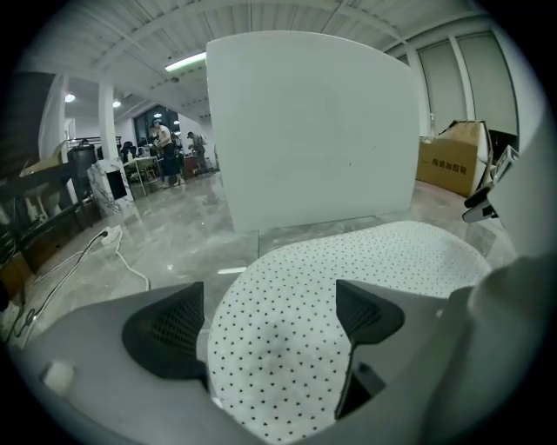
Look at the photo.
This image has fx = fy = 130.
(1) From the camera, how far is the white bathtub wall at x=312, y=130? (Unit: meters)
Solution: 0.292 meters
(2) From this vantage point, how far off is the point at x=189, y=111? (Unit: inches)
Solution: 154.3 inches
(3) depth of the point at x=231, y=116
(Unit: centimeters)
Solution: 26.7 centimeters
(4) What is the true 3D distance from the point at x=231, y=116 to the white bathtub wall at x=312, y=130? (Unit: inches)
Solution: 8.3 inches
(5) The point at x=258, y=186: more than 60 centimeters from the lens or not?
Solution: nope
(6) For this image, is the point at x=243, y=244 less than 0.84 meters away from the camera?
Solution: yep
